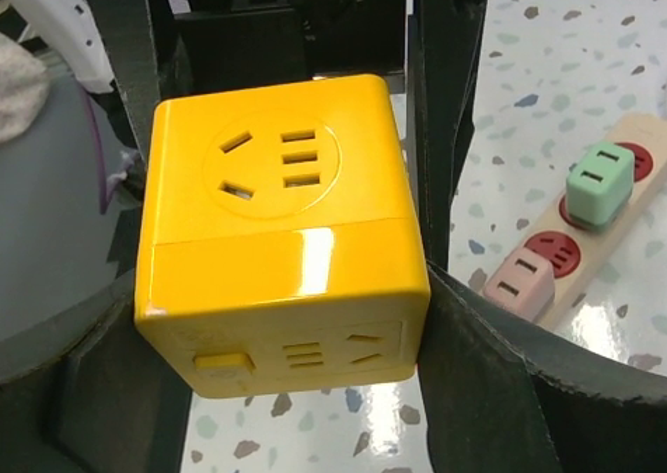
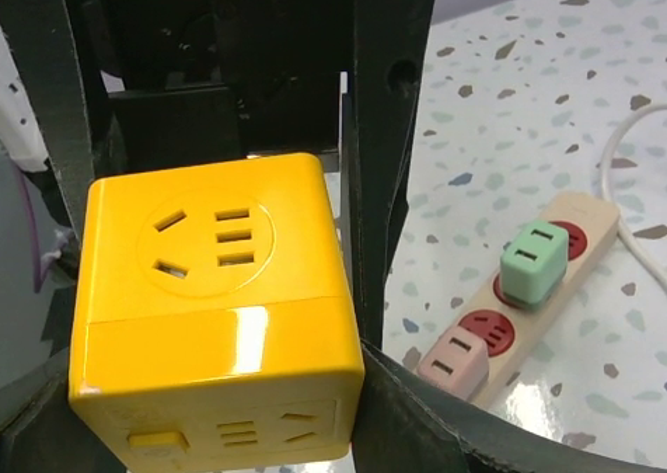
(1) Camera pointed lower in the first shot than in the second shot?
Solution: yes
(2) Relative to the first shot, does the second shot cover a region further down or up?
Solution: up
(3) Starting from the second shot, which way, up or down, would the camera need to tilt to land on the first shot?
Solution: down
